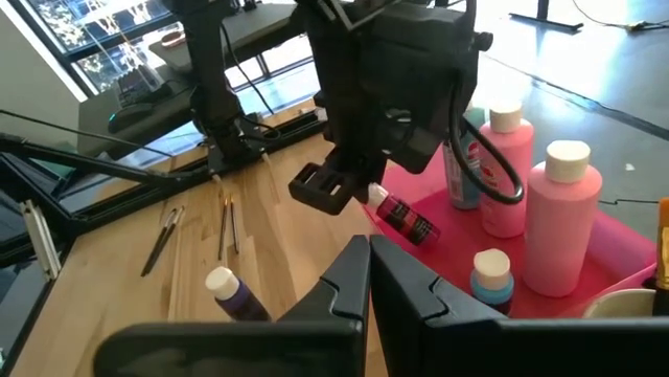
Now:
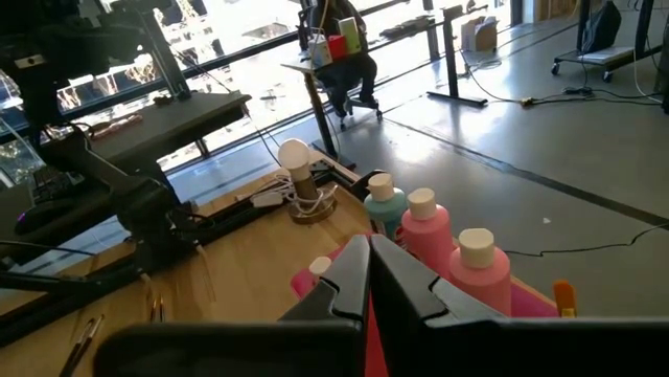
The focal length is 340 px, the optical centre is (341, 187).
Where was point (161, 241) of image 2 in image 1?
[230, 147]
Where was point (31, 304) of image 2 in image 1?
[130, 190]
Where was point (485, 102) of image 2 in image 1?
[580, 26]
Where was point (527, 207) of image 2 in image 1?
[608, 151]
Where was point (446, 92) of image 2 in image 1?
[533, 14]
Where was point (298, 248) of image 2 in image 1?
hidden
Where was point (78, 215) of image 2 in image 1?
[158, 119]
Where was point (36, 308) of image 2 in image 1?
[130, 195]
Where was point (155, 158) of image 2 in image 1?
[223, 68]
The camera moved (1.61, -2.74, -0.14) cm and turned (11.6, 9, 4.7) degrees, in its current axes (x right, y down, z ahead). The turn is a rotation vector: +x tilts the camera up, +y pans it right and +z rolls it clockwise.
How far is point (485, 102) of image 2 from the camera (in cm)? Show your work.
In image 1: (580, 26)
Lens distortion: small
Corrected for the turn = (580, 26) rotated by (-11.6, -9, -4.7) degrees = (486, 100)
Shift in y = 100 - 102 = -2 px, too small to triangulate
Estimated depth ≈ 300.9 cm
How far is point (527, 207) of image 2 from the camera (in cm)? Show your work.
In image 1: (608, 151)
Lens distortion: small
Corrected for the turn = (608, 151) rotated by (-11.6, -9, -4.7) degrees = (529, 203)
Shift in y = 203 - 207 = -4 px, too small to triangulate
Estimated depth ≈ 177.3 cm
